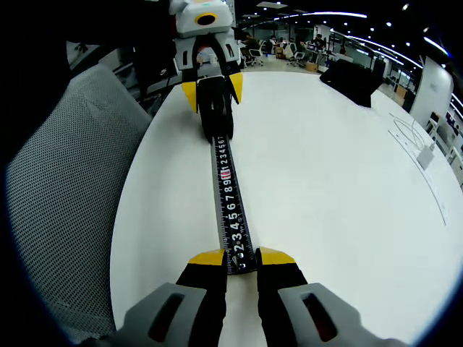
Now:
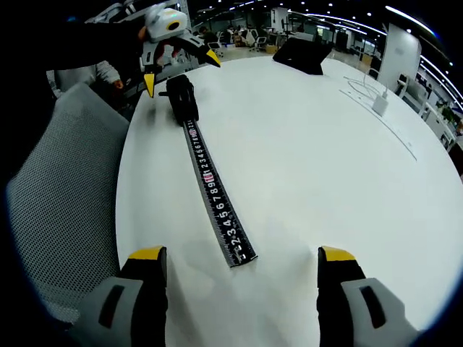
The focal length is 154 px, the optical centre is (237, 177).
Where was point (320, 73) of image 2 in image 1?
[369, 105]
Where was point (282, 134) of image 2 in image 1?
[331, 183]
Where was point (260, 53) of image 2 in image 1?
[299, 69]
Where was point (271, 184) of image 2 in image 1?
[308, 254]
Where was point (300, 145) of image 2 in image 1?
[349, 203]
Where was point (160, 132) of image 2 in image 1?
[182, 142]
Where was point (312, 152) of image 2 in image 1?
[359, 214]
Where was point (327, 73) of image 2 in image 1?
[374, 106]
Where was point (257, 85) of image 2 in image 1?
[304, 107]
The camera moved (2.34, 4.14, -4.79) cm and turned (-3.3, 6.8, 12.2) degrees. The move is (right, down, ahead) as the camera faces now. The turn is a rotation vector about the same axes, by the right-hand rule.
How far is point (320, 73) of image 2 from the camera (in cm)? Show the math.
Match in image 1: (369, 105)
Lens distortion: too large to triangulate
Depth by eye ≈ 39.0 cm
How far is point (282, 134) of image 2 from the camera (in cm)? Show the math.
Match in image 1: (331, 183)
Lens distortion: too large to triangulate
Depth by eye ≈ 22.2 cm
